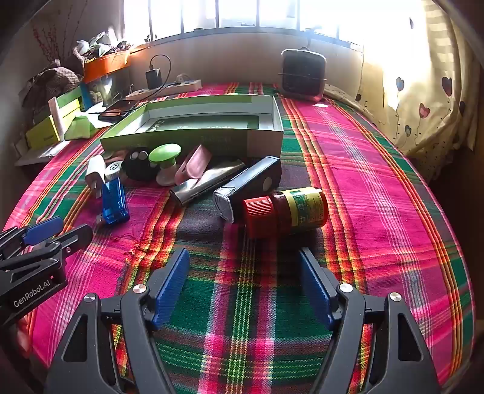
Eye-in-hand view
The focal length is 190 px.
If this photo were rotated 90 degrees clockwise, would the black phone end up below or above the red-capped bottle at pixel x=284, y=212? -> above
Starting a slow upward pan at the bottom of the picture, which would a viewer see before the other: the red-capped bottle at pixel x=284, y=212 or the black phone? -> the red-capped bottle
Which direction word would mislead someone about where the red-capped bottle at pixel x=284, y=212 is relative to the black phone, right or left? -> left
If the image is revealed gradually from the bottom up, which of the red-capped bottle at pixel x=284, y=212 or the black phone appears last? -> the black phone
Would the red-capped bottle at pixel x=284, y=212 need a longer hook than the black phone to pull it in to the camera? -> no
